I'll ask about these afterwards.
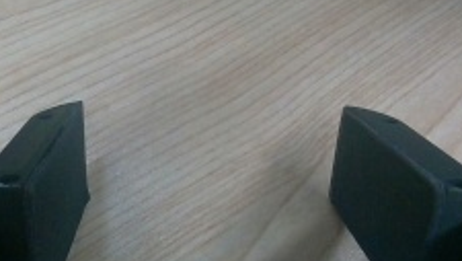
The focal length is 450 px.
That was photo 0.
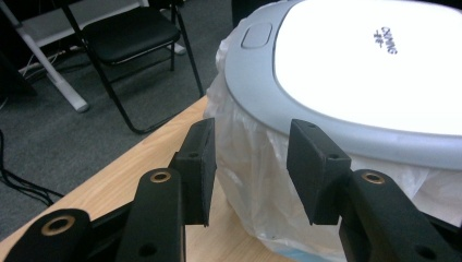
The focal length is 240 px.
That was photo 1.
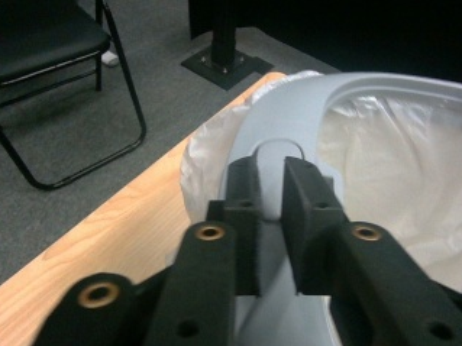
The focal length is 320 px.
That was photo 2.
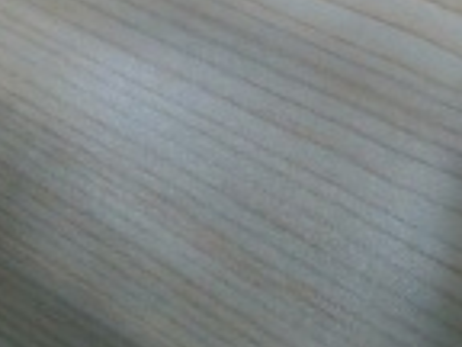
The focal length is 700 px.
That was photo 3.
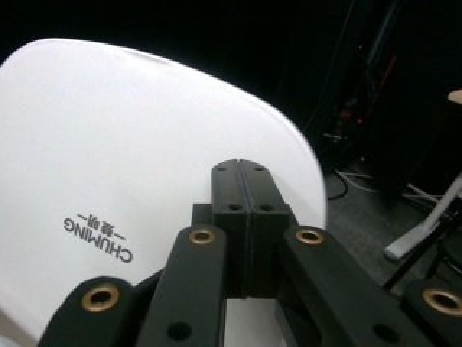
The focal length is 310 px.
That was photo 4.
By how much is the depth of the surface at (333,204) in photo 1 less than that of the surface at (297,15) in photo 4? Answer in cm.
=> 130.0 centimeters
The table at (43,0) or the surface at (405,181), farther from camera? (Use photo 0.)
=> The table at (43,0)
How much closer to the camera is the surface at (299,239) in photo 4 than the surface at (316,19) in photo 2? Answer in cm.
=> 137.8 centimeters
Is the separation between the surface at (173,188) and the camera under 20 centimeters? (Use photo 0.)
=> Yes
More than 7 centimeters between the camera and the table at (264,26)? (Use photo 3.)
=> Yes
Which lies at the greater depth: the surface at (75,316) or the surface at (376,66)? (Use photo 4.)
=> The surface at (376,66)
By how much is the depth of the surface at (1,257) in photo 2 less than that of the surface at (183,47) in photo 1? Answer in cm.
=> 78.4 centimeters
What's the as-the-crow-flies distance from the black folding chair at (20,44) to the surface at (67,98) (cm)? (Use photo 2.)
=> 54.0 centimeters
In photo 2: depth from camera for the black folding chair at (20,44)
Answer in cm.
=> 86.5 centimeters
